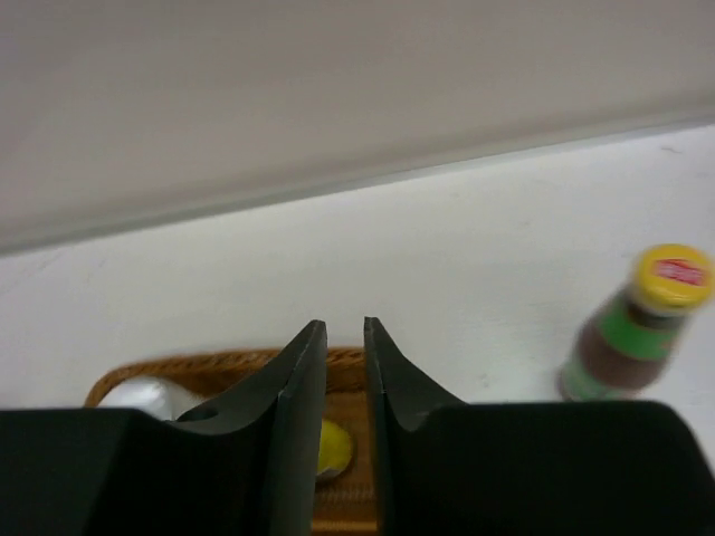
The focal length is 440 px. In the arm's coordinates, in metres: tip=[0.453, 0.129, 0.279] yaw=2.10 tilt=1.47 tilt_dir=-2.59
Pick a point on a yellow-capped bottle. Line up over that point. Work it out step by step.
Yellow-capped bottle: pixel (623, 345)
Spot straight below the gripper: (437, 466)
Gap right in the image: about 0.121 m
Gap up in the image: about 0.031 m
Image right, in the arm's axes = (cos(yaw), sin(yaw)) = (cos(2.10), sin(2.10)) = (-0.505, 0.863)
Image up, in the arm's axes = (-sin(yaw), cos(yaw)) = (-0.863, -0.505)
Move = gap right * image right + gap up * image up = 0.121 * (-0.505, 0.863) + 0.031 * (-0.863, -0.505) = (-0.088, 0.089) m
Target = tip + move = (0.453, 0.129) + (-0.088, 0.089) = (0.365, 0.218) m
Distance to move = sqrt((-0.088)^2 + 0.089^2) = 0.125 m
Lined up to begin with (within 0.02 m)? 0.125 >= 0.02, so no
